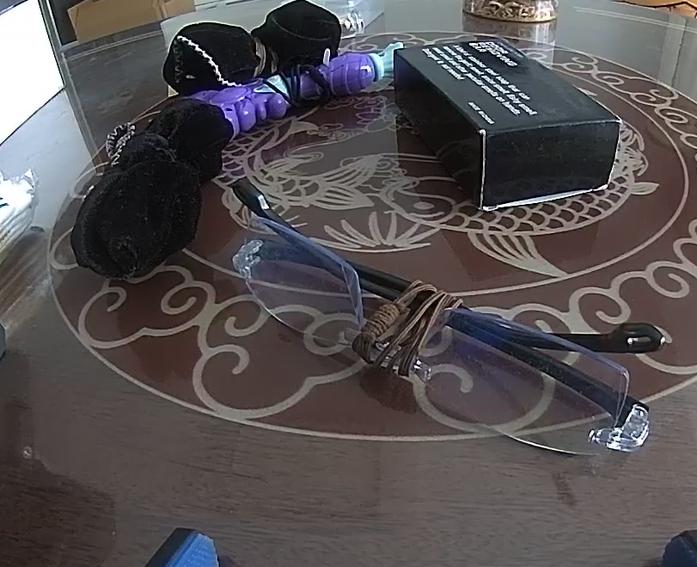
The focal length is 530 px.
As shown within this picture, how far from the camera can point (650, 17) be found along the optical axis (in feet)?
1.372

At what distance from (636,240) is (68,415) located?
0.656 ft

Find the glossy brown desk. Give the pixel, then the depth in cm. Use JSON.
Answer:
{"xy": [513, 524], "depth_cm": 10.5}

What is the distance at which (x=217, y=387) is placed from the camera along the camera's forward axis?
0.145 meters

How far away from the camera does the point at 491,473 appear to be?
0.115 m

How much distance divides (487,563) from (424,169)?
0.156 meters

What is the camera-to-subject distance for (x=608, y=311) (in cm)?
14.7

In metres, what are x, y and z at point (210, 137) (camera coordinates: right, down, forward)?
(-0.058, -0.062, 0.211)

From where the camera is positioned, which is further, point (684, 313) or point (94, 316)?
point (94, 316)

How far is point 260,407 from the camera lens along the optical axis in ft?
0.454

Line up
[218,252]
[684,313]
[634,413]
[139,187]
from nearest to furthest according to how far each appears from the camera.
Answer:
[634,413], [684,313], [139,187], [218,252]

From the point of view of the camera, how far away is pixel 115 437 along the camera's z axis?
0.453 feet

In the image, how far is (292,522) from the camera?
113 mm

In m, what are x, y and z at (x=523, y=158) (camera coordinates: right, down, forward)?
(0.058, -0.045, 0.173)

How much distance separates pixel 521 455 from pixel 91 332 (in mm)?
146

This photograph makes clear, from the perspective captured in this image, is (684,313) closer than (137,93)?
Yes

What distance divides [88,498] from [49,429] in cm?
3.3

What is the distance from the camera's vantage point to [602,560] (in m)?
0.094
